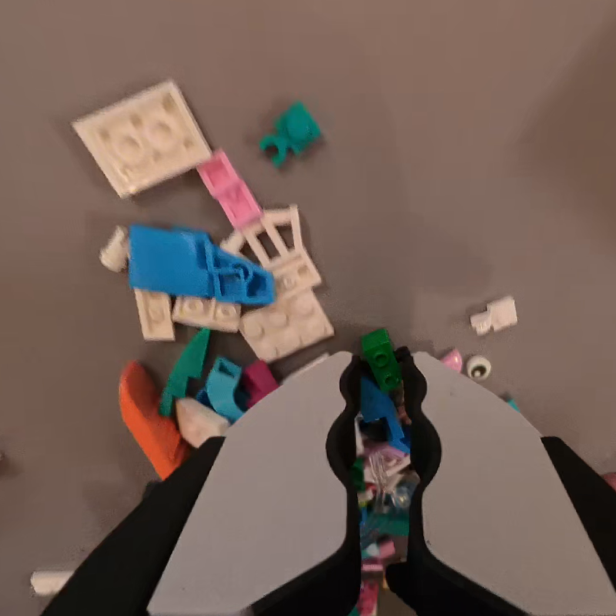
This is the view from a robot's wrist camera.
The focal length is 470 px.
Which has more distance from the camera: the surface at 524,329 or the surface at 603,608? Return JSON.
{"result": "surface at 524,329"}
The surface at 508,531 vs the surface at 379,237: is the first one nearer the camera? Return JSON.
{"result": true}
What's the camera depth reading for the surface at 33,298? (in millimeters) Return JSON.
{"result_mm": 143}
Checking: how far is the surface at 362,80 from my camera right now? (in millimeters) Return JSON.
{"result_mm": 120}
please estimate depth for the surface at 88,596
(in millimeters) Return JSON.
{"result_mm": 66}
